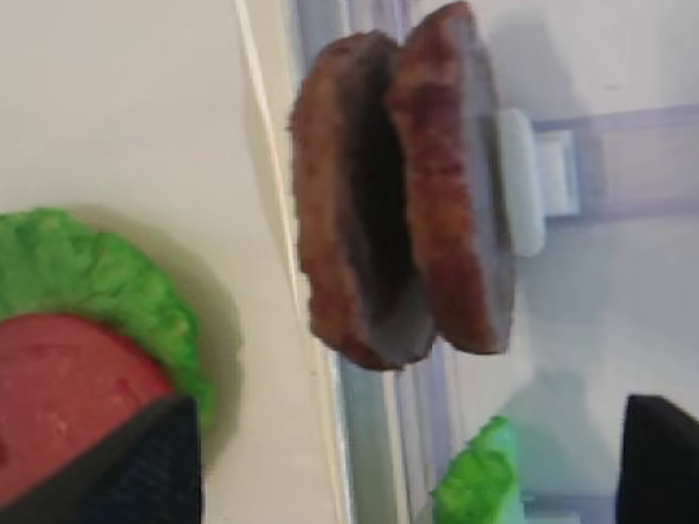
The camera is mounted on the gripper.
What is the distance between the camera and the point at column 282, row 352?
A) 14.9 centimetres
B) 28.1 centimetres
B

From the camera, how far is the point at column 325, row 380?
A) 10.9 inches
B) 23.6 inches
A

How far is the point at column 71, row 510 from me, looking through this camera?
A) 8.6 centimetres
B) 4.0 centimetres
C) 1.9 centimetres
A

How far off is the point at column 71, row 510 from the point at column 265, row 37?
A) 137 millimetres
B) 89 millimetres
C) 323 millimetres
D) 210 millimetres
D

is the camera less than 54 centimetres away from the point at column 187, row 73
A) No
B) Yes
B

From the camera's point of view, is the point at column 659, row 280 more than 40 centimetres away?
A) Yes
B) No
B

